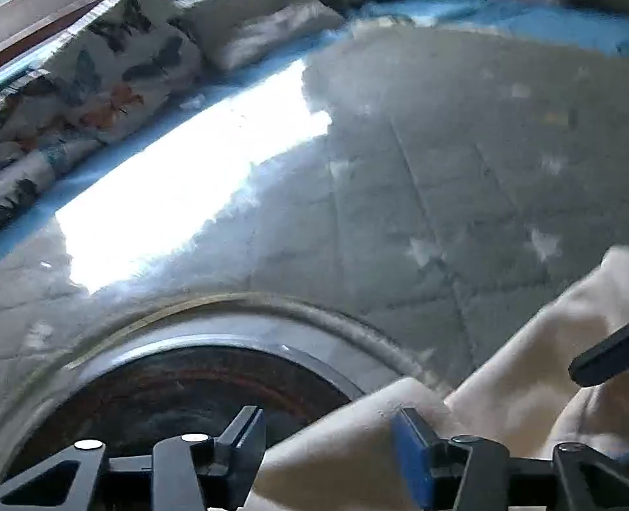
Query: What is the distance between the camera and the table at (459, 180), in centimeters? Roughly is fine.
Result: Approx. 30 centimetres
Query: What is the distance between the camera and the point at (422, 308), in centimeters? Roughly is fine.
Result: Approx. 23 centimetres
Query: What is the distance between the camera and the black round inset at (197, 396), in centimeters? Roughly is fine.
Result: Approx. 23 centimetres
Query: What is the distance between the camera and the point at (297, 18), in centimeters? Roughly is fine.
Result: Approx. 176 centimetres
Query: What is the distance between the camera and the point at (354, 218), in centimeters? Roughly is fine.
Result: Approx. 30 centimetres
Query: What is the distance between the camera and the point at (532, 131), in centimeters? Roughly is fine.
Result: Approx. 34 centimetres
Query: distance camera the point at (174, 378)
Use centimeters. Roughly is fine.
Result: Approx. 24 centimetres
Query: Is the point at (27, 292) set back farther from the camera than the point at (114, 211)? Answer yes or no.
Result: No
